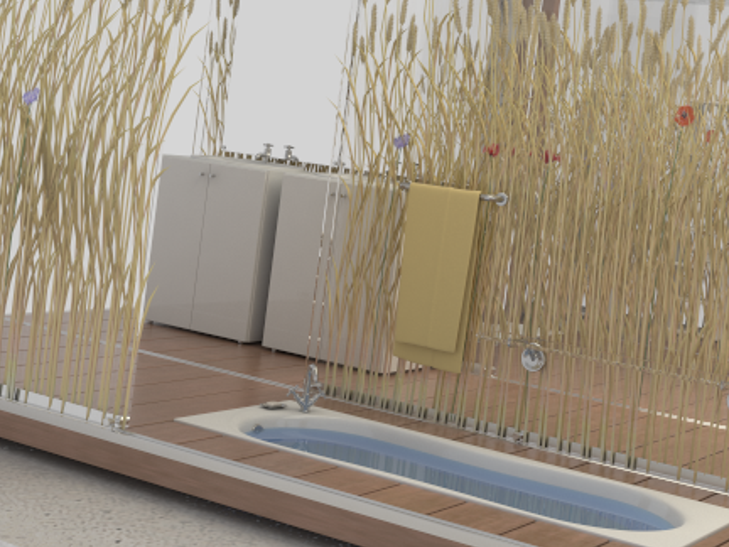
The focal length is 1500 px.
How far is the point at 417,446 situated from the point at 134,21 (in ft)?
5.81

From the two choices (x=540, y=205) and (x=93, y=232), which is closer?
(x=93, y=232)

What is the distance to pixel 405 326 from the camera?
18.0ft

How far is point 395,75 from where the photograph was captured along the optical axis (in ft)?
18.3

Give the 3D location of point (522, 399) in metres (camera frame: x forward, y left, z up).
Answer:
(5.35, -0.55, -0.44)

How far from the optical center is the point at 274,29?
7329mm

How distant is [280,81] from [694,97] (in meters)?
2.79

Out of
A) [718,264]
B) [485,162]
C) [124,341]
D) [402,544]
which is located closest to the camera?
[402,544]

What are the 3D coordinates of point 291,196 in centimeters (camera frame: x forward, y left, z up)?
(664, 33, 34)

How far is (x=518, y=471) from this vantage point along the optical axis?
505 centimetres

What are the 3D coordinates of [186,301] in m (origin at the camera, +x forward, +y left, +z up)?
(6.95, 0.83, -0.13)

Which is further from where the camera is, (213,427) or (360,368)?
(360,368)

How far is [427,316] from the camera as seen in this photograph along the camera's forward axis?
5.43m

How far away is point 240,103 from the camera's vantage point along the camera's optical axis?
7.44 metres

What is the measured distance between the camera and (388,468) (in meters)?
4.92

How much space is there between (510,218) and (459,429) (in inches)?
31.0

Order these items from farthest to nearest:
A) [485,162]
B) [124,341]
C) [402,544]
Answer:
[485,162] > [124,341] > [402,544]

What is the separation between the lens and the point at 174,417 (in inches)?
198

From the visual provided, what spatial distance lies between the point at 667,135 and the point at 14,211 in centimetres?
219

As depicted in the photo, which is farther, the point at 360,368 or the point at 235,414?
the point at 360,368

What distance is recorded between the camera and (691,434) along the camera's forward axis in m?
5.04

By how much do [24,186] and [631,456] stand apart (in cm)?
222

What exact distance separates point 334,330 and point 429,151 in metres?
0.78
